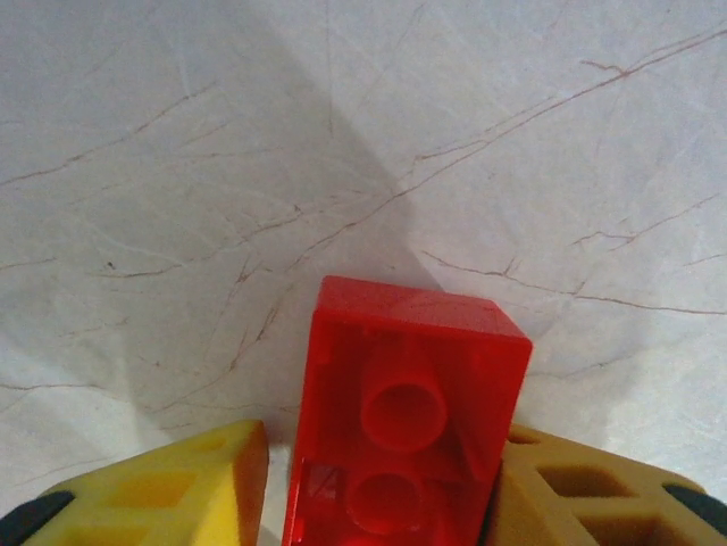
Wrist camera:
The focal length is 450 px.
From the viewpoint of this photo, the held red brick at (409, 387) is 69 mm away.
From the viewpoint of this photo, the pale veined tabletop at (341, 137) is 78 mm away.
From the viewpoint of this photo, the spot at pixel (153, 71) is 75 mm away.
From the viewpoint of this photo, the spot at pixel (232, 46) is 74 mm away.
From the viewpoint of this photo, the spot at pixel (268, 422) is 93 mm away.
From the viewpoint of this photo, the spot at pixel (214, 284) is 85 mm away.
